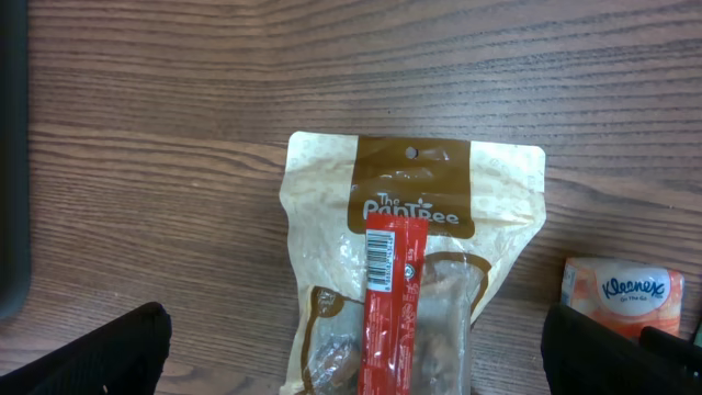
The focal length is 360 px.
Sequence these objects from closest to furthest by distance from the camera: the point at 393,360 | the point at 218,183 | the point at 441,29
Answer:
the point at 393,360 < the point at 441,29 < the point at 218,183

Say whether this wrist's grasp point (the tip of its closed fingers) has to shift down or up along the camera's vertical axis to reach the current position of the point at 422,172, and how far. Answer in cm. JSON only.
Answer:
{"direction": "up", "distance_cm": 4.9}

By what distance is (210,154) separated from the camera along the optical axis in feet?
0.780

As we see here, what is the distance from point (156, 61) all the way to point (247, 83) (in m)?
0.067

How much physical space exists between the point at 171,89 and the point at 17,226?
15.4 centimetres

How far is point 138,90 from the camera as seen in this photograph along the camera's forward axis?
0.241 meters

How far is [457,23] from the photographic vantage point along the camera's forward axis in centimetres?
21.2

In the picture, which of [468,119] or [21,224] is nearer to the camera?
[468,119]

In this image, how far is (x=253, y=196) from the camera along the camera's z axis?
0.775 feet

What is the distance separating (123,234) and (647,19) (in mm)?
356

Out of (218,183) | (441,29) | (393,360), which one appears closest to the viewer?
(393,360)

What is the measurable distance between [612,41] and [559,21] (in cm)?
3.1

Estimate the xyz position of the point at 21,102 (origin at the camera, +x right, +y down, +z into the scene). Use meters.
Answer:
(-0.235, -0.068, 0.251)

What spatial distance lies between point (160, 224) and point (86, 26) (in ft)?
0.476

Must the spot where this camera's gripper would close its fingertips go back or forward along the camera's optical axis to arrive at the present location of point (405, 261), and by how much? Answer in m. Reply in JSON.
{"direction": "forward", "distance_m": 0.095}

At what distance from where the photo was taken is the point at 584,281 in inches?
7.52

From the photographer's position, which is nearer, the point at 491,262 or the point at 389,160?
the point at 491,262

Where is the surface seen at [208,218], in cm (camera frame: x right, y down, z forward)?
(-9.7, 1.4, 24.1)

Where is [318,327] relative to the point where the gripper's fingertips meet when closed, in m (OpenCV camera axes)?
(-0.020, 0.047, 0.127)

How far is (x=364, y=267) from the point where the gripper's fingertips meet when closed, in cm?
10.6

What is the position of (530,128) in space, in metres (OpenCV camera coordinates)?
(0.106, -0.041, 0.211)

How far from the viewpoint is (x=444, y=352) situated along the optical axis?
194 mm

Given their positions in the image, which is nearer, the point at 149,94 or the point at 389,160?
the point at 389,160

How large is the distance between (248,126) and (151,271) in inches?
4.90

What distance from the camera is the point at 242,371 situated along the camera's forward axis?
0.247m

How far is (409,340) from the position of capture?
0.618ft

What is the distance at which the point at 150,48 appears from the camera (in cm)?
23.8
